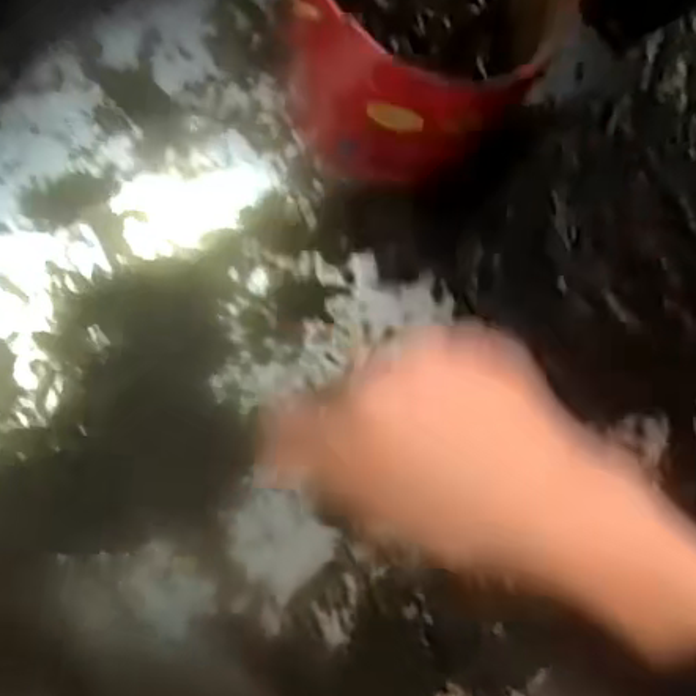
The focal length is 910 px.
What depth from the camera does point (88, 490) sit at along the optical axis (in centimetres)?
59.9

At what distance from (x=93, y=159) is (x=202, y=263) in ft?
0.35

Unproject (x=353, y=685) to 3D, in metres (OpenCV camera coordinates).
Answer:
(0.003, 0.221, 0.606)

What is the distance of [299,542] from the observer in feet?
2.00

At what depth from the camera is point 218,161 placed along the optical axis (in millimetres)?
641

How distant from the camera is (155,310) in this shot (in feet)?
2.03

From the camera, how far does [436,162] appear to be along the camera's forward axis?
0.59 meters

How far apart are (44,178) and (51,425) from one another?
0.569 ft

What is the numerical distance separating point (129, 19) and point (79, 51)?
0.142 ft

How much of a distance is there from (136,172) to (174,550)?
0.26 meters

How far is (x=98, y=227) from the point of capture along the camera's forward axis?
622 millimetres

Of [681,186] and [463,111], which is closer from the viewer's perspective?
[681,186]

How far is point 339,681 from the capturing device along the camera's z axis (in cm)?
60.4

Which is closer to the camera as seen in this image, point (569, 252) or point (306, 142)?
point (569, 252)

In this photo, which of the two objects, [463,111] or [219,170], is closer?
[463,111]

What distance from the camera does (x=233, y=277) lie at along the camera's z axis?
2.062 feet

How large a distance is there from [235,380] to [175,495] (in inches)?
3.41

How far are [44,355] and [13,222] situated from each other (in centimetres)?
9.7

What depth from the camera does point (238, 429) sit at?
0.62m

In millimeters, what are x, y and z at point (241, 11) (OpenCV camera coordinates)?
(-78, -245, 653)

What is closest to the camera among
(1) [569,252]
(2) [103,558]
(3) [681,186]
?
(3) [681,186]

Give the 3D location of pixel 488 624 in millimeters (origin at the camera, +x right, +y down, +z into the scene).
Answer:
(91, 179, 605)

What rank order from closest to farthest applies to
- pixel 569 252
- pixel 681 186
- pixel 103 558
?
pixel 681 186
pixel 569 252
pixel 103 558
